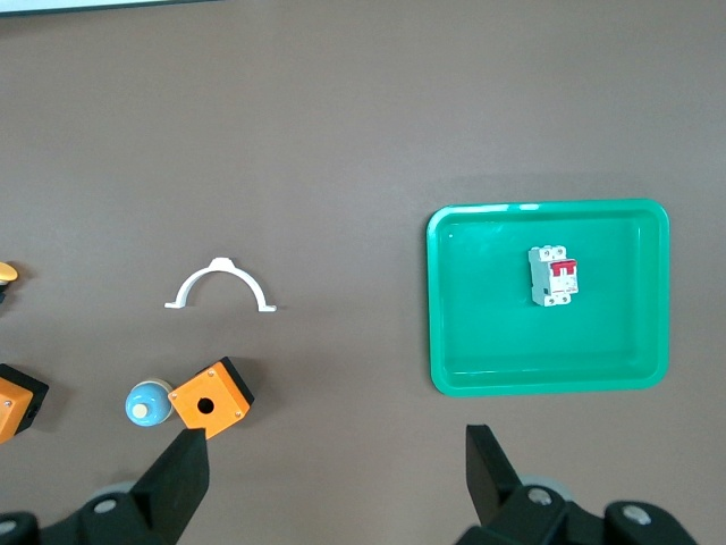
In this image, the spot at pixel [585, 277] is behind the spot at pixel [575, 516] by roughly 52.1 cm.
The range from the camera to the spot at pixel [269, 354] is 62.7 cm.
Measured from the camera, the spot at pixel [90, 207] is 61.0 cm away.
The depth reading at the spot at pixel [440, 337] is 60.5 cm.
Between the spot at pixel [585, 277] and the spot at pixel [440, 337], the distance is 22.7 cm.
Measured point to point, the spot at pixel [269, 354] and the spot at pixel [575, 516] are 56.0 cm apart.
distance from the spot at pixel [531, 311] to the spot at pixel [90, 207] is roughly 64.0 cm
